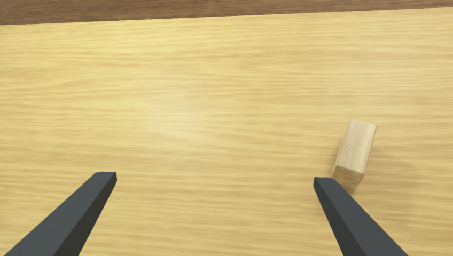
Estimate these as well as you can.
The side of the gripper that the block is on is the right.
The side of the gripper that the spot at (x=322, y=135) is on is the right.
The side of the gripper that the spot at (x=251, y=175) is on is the right.
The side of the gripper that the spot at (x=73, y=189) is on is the left.
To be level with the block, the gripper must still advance 225 millimetres.
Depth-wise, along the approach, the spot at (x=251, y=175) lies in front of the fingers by 264 millimetres.
